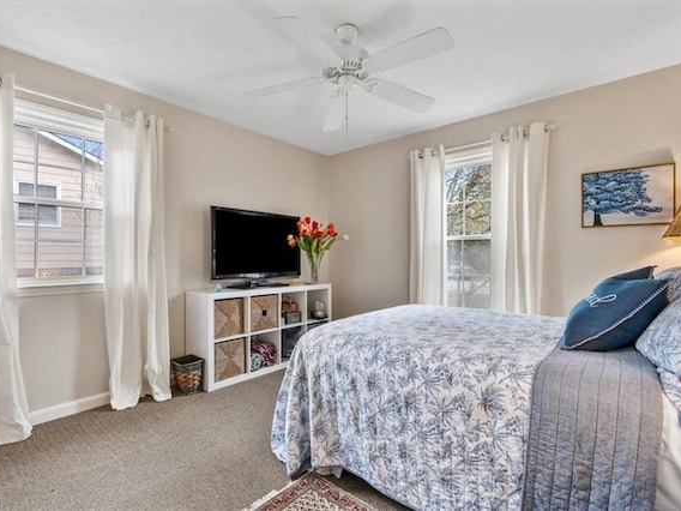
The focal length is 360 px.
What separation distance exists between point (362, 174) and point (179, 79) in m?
2.24

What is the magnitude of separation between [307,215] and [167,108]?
1901 millimetres

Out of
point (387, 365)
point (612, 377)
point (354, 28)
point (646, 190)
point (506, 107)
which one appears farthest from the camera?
point (506, 107)

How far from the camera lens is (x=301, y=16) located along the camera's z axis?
198 cm

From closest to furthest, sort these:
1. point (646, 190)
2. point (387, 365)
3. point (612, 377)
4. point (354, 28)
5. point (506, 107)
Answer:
1. point (612, 377)
2. point (387, 365)
3. point (354, 28)
4. point (646, 190)
5. point (506, 107)

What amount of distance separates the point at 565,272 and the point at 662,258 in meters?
0.59

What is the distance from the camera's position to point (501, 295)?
125 inches

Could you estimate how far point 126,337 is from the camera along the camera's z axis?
2687 millimetres

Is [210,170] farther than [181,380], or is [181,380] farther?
[210,170]

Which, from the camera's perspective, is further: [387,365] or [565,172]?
[565,172]

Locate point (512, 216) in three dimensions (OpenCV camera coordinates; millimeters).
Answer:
(1461, -332, 3094)

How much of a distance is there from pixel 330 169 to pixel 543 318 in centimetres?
319

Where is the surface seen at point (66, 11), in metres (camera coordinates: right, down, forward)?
(-1.50, -1.34, 1.92)

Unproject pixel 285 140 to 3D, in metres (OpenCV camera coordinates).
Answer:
(-0.63, -1.32, 4.11)

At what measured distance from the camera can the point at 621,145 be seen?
8.96 feet

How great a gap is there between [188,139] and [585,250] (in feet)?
11.4

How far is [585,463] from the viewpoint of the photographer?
1.14m

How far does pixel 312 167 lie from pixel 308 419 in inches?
130

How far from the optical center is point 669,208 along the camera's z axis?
2534 mm

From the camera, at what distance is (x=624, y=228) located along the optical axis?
2713 millimetres

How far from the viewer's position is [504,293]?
317cm

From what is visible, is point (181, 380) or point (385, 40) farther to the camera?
point (181, 380)

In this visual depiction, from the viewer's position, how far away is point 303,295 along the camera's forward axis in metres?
3.84
